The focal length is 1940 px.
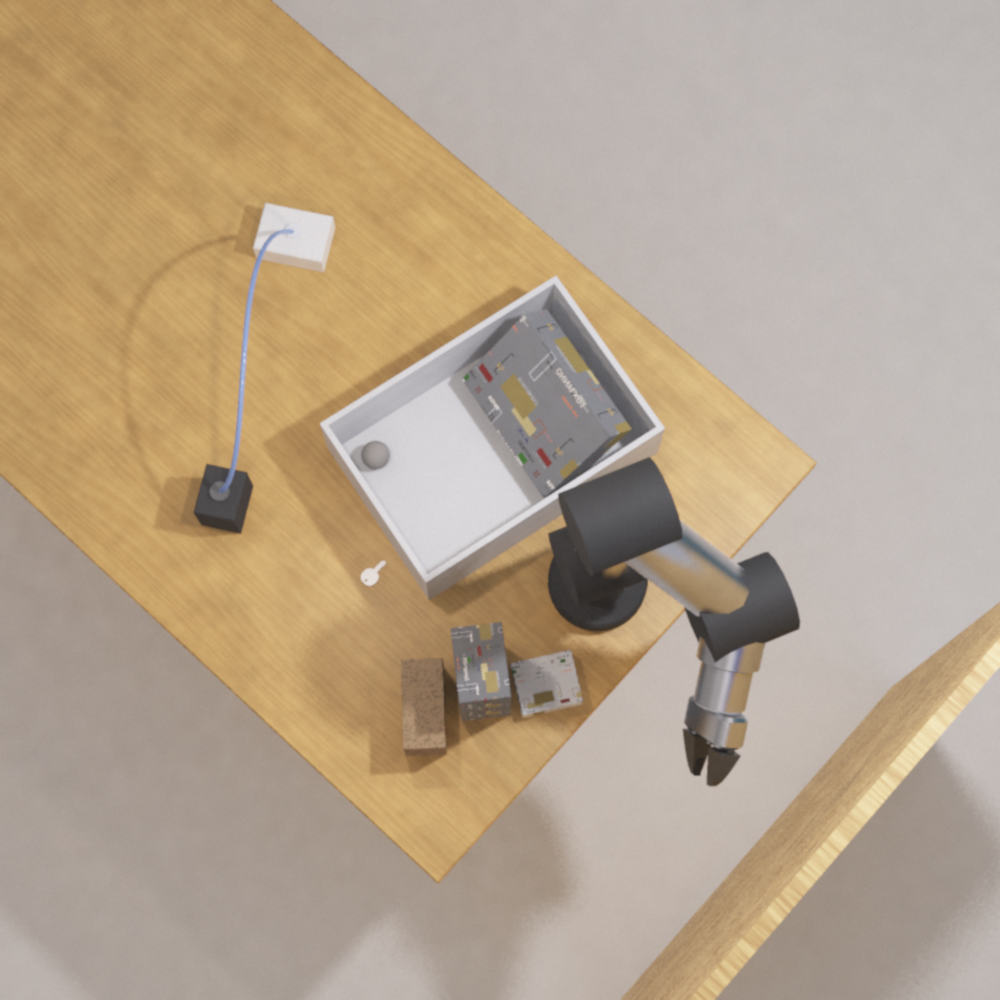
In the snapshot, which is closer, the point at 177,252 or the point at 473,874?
the point at 177,252

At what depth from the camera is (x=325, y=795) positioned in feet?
10.861

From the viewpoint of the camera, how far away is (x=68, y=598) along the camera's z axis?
133.66 inches

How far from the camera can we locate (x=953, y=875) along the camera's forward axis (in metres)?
3.277

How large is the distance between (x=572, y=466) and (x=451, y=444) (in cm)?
19.4

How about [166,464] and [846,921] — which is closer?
[166,464]

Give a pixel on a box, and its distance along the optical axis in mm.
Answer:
(423, 707), 2538 mm

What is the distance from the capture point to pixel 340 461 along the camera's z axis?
8.666 feet

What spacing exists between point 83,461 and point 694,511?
33.54 inches

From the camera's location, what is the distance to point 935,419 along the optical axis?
347.5cm

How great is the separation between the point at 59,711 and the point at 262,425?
898 mm

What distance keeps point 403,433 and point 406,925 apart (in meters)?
0.978

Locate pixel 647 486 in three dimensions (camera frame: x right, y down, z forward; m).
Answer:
(0.166, -0.015, 2.186)

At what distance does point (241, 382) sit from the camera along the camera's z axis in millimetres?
2516

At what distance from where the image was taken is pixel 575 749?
332.9 centimetres

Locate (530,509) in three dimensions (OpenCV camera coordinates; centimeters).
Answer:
(4.0, 1.3, 255.8)

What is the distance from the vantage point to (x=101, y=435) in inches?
106.63

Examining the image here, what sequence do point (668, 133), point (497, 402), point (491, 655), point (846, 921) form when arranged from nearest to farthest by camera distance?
point (491, 655) → point (497, 402) → point (846, 921) → point (668, 133)
